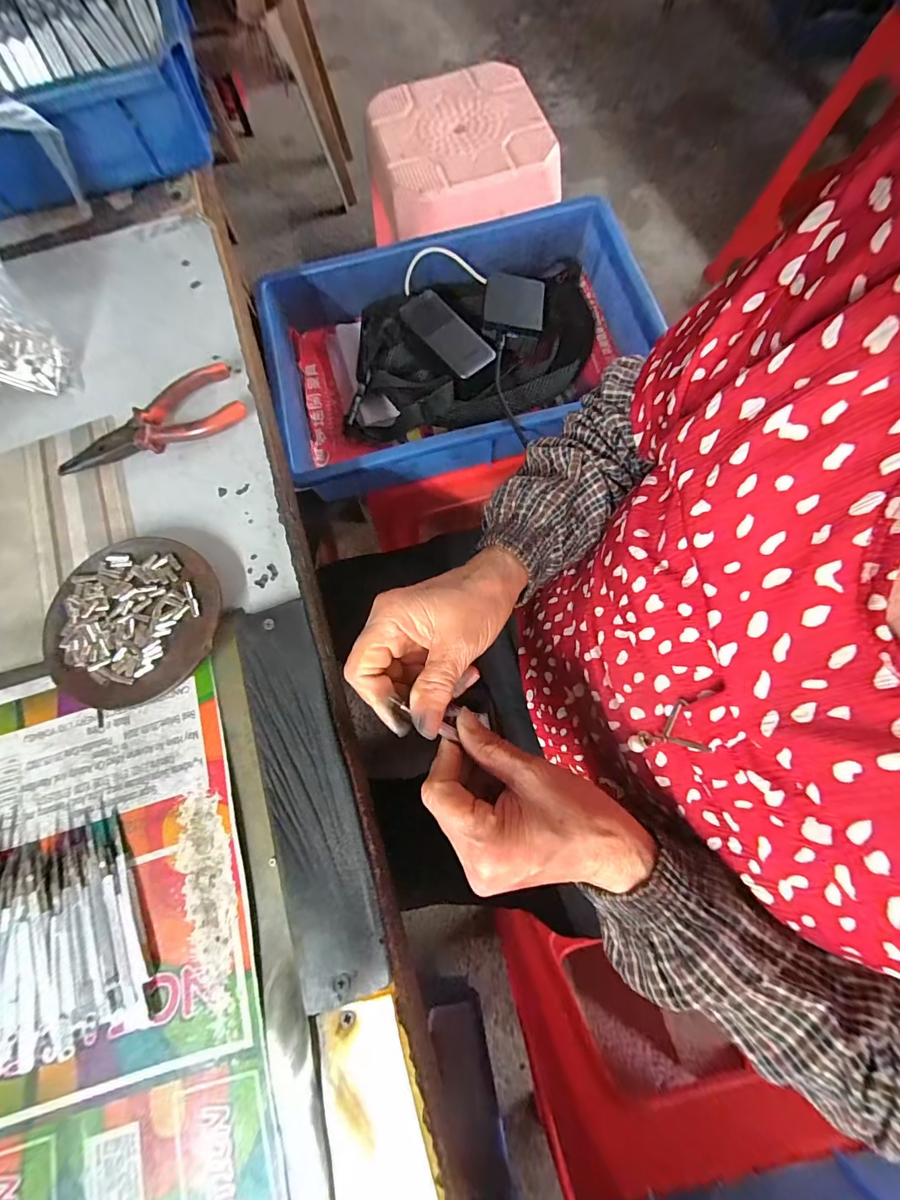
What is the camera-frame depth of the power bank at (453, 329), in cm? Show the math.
Edges: (410, 297), (482, 370)
Physical size across the line of sight ≈ 12.2 cm
Size in pixels = √((482 − 410)² + (370 − 297)²) = 103 px
Focal length ≈ 410 px
Depth = focal length × physical size / size in pixels = 410 × 12.2 / 103 = 48.6 cm
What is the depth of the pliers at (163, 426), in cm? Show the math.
Edges: (60, 476), (237, 399)
Physical size across the line of sight ≈ 15.2 cm
Size in pixels = √((237 − 60)² + (476 − 399)²) = 193 px
Depth = focal length × physical size / size in pixels = 410 × 15.2 / 193 = 32.3 cm
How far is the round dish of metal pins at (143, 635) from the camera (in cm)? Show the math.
Edges: (43, 624), (219, 623)
Physical size across the line of sight ≈ 12.1 cm
Size in pixels = √((219 − 43)² + (624 − 623)²) = 176 px
Depth = focal length × physical size / size in pixels = 410 × 12.1 / 176 = 28.2 cm
